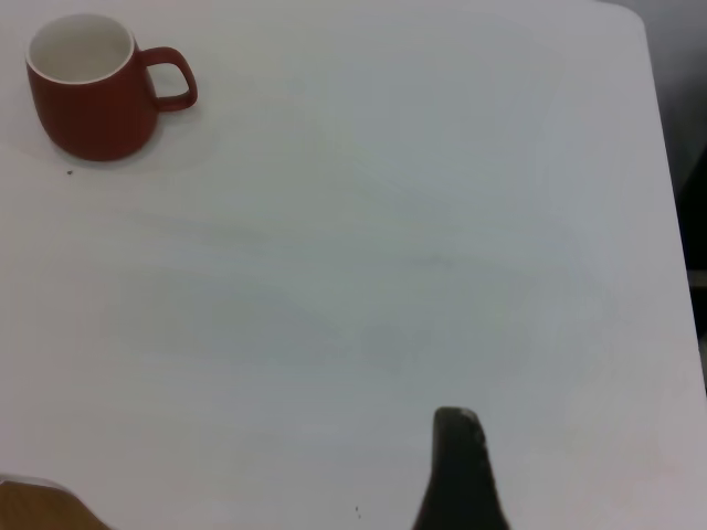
1. Report the depth value at pixel x=309, y=347. Give it in millimeters. Leave out the unit.
498
2. Where along the depth axis is pixel x=472, y=155, counting from the camera, in millimeters? Leave out the unit.
603
3. Need to know the nearer one: pixel x=139, y=277 or pixel x=82, y=488.
pixel x=82, y=488
4. What depth does the camera see pixel x=145, y=308 at, in millimeters? Leave out the unit.
505
5. At what distance from the camera does pixel x=73, y=171 appear, in millimeters? Leave out the unit.
562
6. Need depth of pixel x=703, y=458 from the camera. Give it in millimeters. Leave out the unit.
477
7. So how far is pixel x=82, y=488 from pixel x=703, y=458, in millimeters? Leave out the unit.
423
8. I'd like to know the distance between pixel x=145, y=308 and pixel x=309, y=347. Give it in millimeters. Leave out the unit.
127
